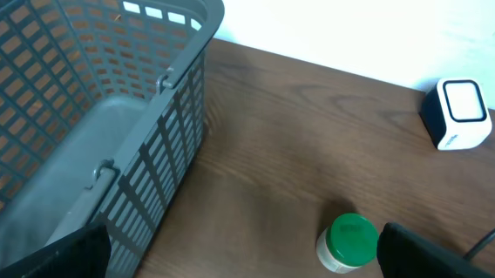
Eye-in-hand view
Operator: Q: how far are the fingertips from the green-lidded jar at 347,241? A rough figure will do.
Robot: 13 in
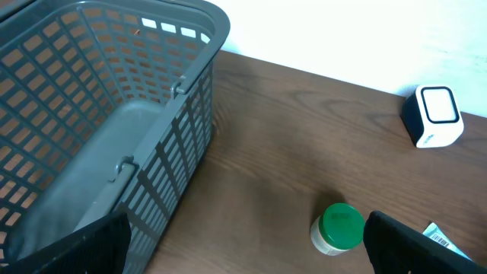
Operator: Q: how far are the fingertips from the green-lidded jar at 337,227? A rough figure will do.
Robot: 13 in
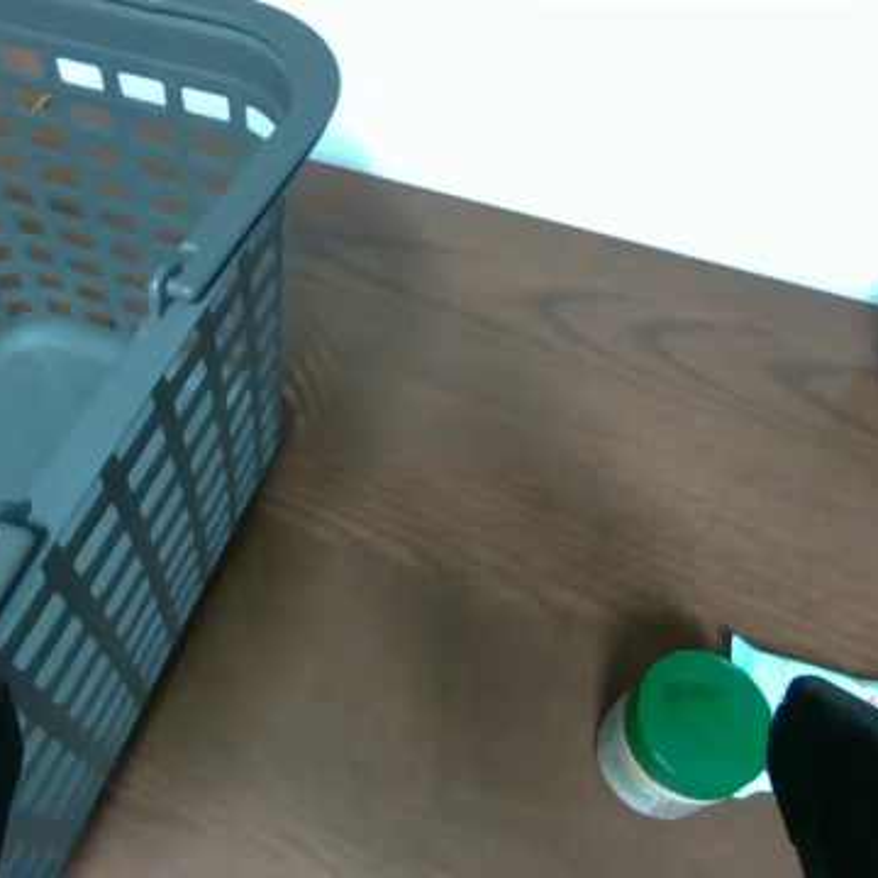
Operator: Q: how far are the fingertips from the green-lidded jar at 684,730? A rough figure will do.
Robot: 13 in
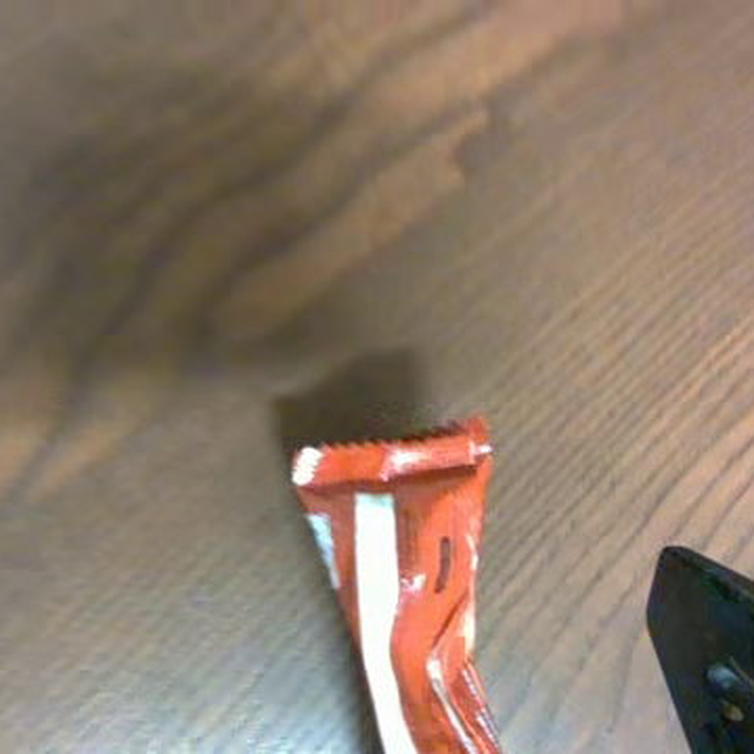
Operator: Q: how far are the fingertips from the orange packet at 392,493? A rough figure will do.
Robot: 3 in
